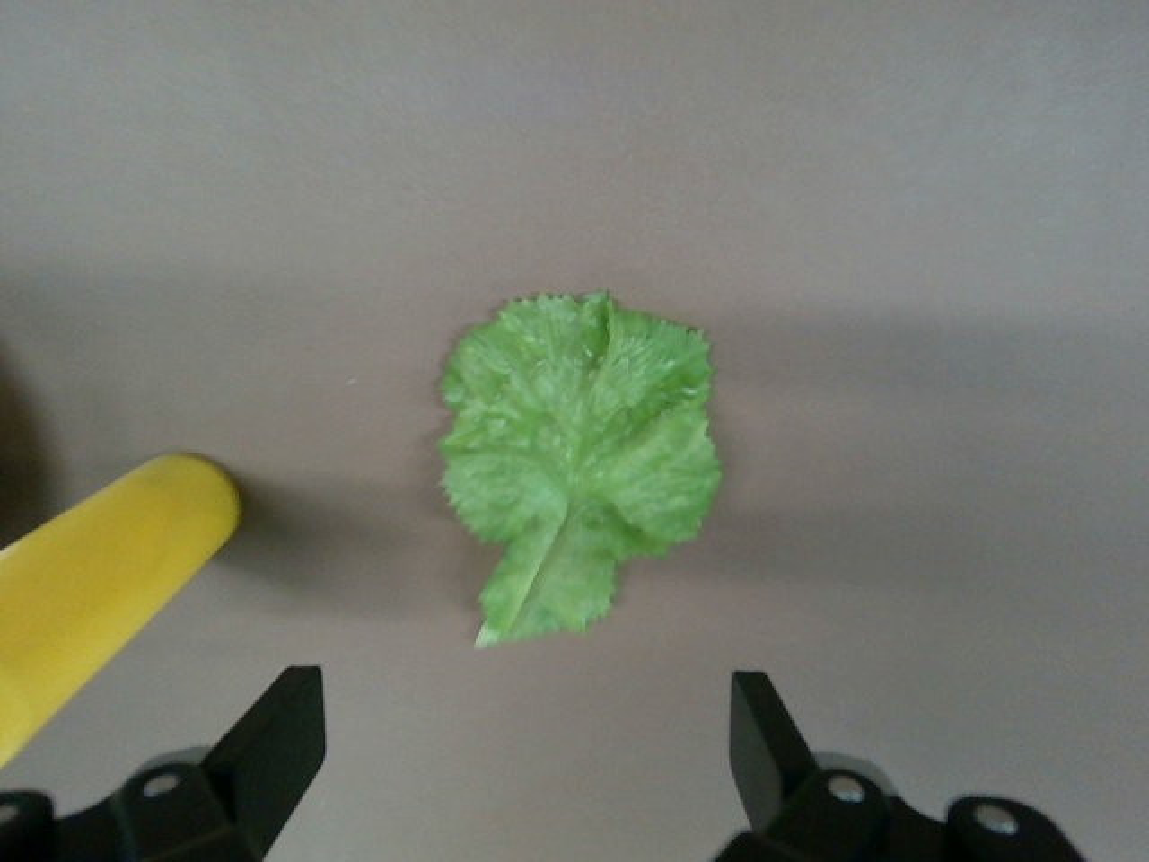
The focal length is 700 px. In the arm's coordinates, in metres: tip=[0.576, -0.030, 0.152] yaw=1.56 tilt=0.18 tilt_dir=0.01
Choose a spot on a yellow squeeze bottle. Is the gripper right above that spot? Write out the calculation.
Yellow squeeze bottle: pixel (94, 573)
Spot straight below the gripper: (547, 489)
Gap right in the picture: about -0.142 m
Gap up in the picture: about 0.000 m
Picture right, in the arm's axes = (cos(yaw), sin(yaw)) = (cos(1.56), sin(1.56)) = (0.011, 1.000)
Picture up, in the arm's axes = (-sin(yaw), cos(yaw)) = (-1.000, 0.011)
Move = gap right * picture right + gap up * picture up = -0.142 * (0.011, 1.000) + 0.000 * (-1.000, 0.011) = (-0.002, -0.142) m
Goal = tip + move = (0.576, -0.030) + (-0.002, -0.142) = (0.574, -0.172) m
Length of the move = sqrt((-0.002)^2 + (-0.142)^2) = 0.142 m
Lined up (within 0.02 m)? 0.142 >= 0.02, so no
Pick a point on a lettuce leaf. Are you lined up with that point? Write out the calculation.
Lettuce leaf: pixel (577, 448)
Spot straight below the gripper: (547, 489)
Gap right in the picture: about 0.012 m
Gap up in the picture: about 0.017 m
Picture right, in the arm's axes = (cos(yaw), sin(yaw)) = (cos(1.56), sin(1.56)) = (0.011, 1.000)
Picture up, in the arm's axes = (-sin(yaw), cos(yaw)) = (-1.000, 0.011)
Move = gap right * picture right + gap up * picture up = 0.012 * (0.011, 1.000) + 0.017 * (-1.000, 0.011) = (-0.017, 0.012) m
Goal = tip + move = (0.576, -0.030) + (-0.017, 0.012) = (0.559, -0.018) m
Length of the move = sqrt((-0.017)^2 + 0.012^2) = 0.021 m
Lined up (within 0.02 m)? 0.021 >= 0.02, so no
